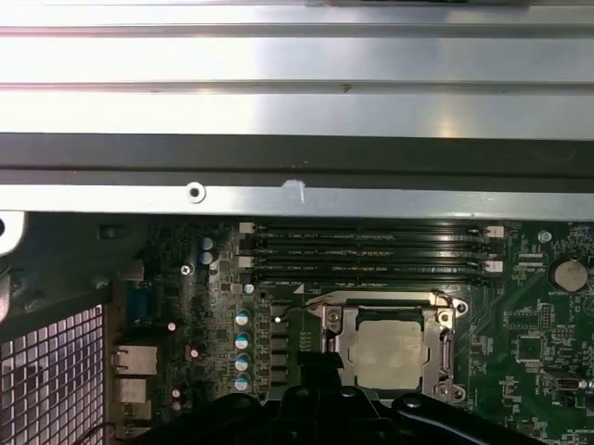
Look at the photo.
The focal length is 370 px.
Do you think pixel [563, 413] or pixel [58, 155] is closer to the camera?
pixel [58, 155]
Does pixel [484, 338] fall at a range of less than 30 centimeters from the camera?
yep
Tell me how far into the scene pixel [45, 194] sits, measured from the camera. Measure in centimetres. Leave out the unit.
8.7
